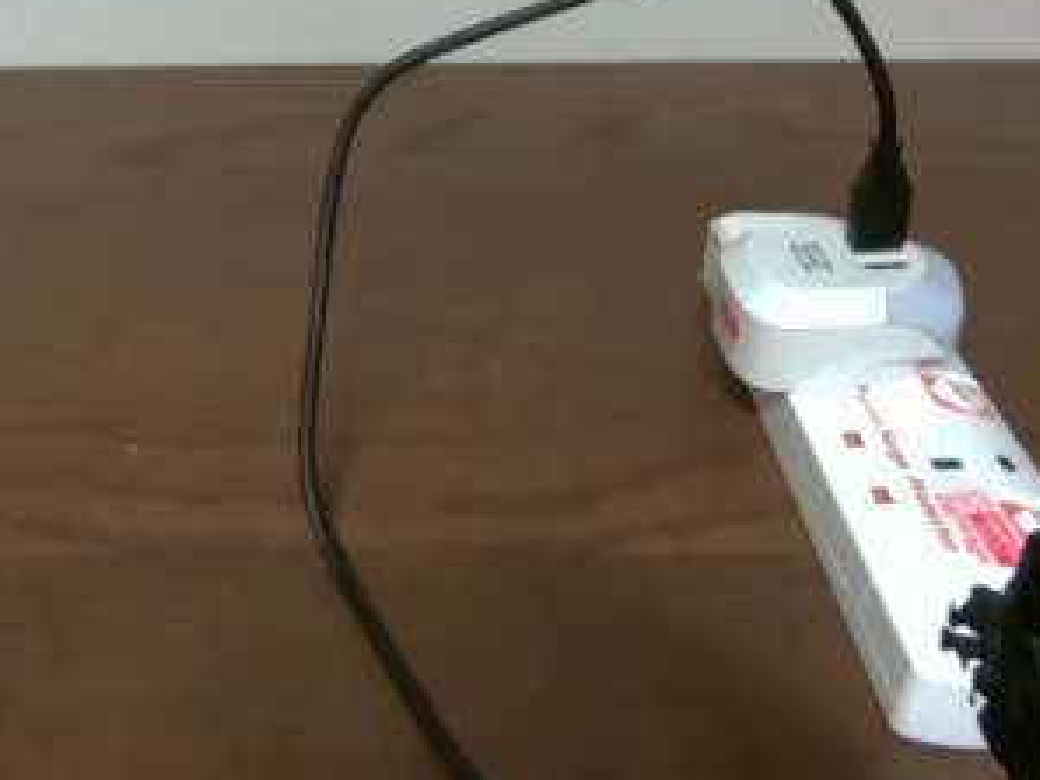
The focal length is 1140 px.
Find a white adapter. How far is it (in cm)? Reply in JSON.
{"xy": [926, 501], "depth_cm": 29.5}
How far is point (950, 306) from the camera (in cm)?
33.5
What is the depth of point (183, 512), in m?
0.328
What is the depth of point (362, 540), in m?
0.318
